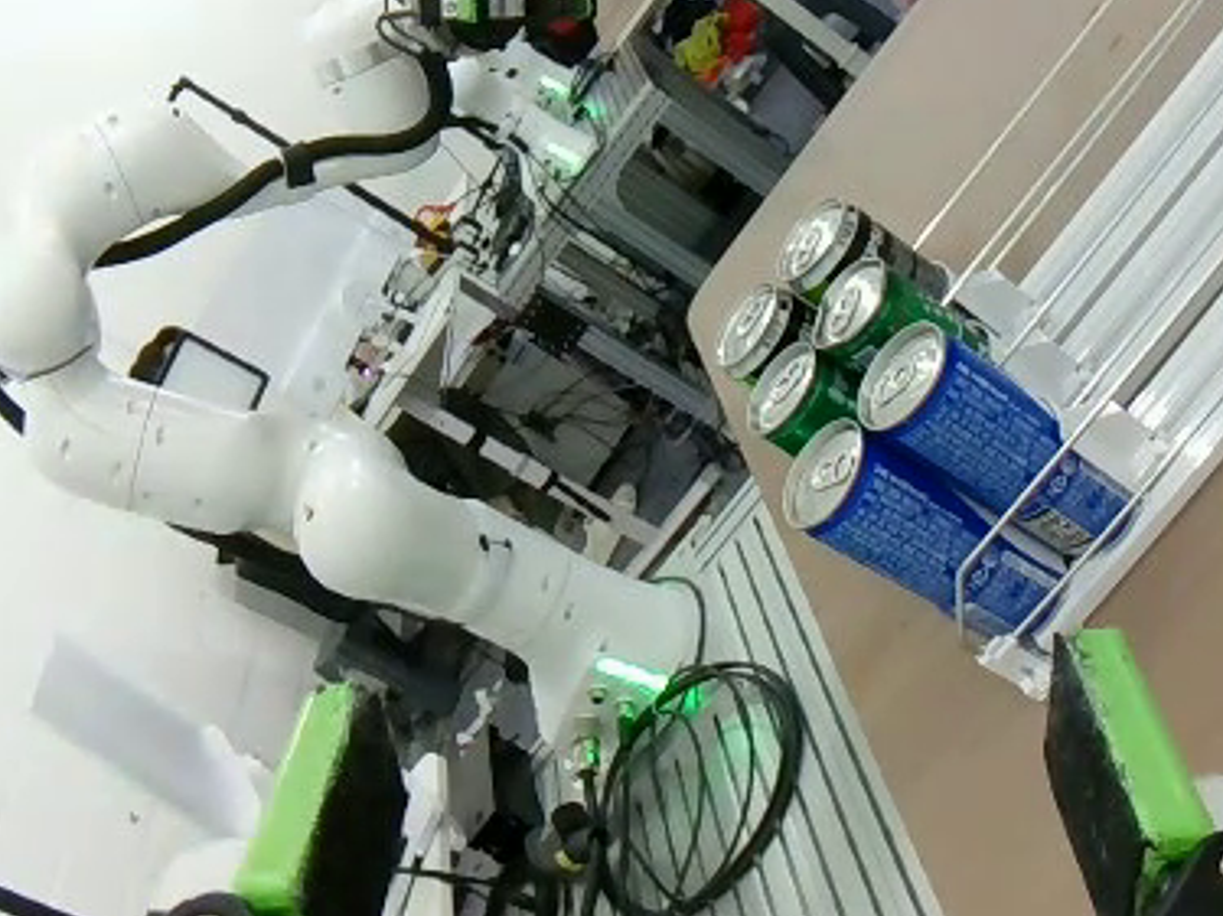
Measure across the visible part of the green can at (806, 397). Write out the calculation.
True span ≈ 4.6 cm
Opposite edges: (780, 444), (828, 359)
Apparent span = sqrt((828 - 780)^2 + (444 - 359)^2) = 98 px
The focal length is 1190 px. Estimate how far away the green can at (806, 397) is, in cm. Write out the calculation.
Distance = focal length * true span / apparent span = 1190 * 4.6 / 98 = 55.9 cm
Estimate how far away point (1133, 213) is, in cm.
64.1
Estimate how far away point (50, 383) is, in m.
0.877
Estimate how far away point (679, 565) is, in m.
1.202
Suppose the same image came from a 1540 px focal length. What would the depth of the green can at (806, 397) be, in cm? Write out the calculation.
Distance = focal length * true span / apparent span = 1540 * 4.6 / 98 = 72.3 cm
